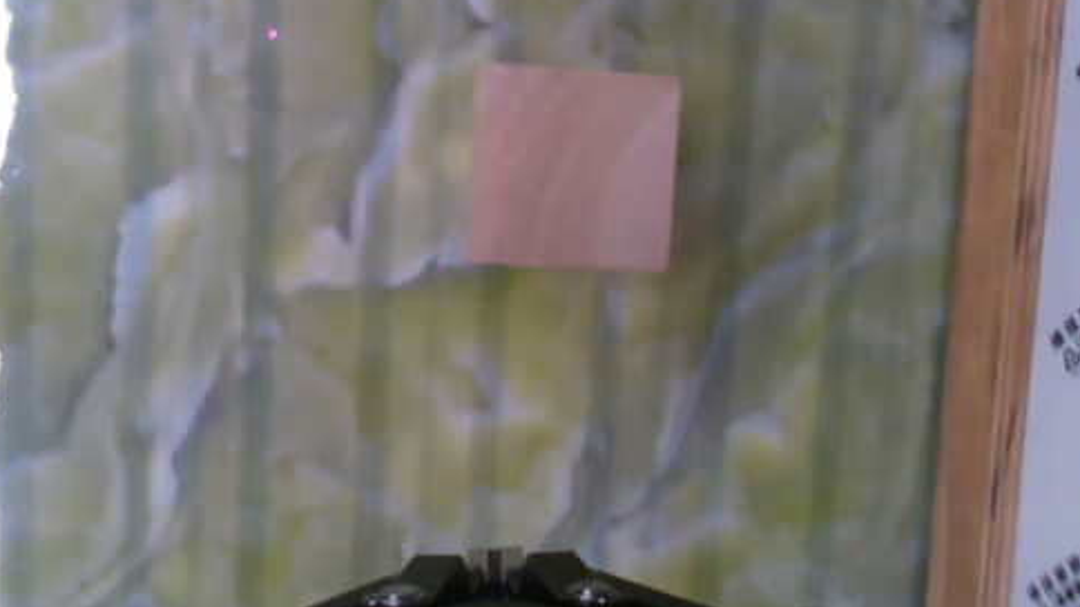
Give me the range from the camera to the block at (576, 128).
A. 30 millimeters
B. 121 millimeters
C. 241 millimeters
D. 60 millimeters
C
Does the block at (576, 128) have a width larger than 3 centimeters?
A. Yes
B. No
A
